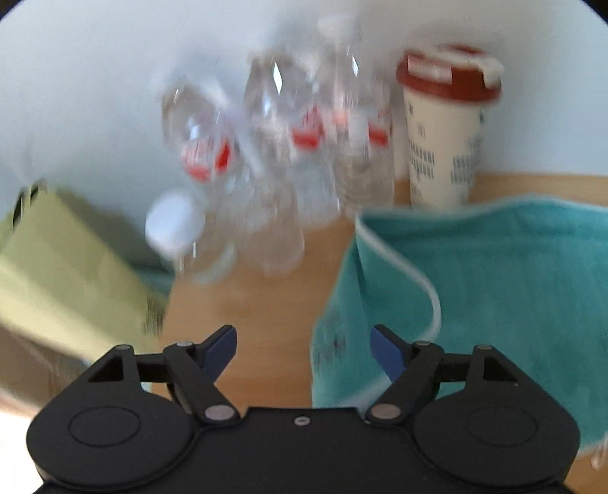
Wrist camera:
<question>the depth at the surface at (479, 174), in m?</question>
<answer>0.293 m</answer>
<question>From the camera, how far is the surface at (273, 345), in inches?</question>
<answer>9.7 in</answer>
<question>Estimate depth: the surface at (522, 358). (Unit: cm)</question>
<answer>17.7 cm</answer>
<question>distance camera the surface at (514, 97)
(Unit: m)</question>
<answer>0.201 m</answer>
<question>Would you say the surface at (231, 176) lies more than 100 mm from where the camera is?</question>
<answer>yep</answer>
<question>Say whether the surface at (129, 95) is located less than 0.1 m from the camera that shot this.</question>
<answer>nope</answer>
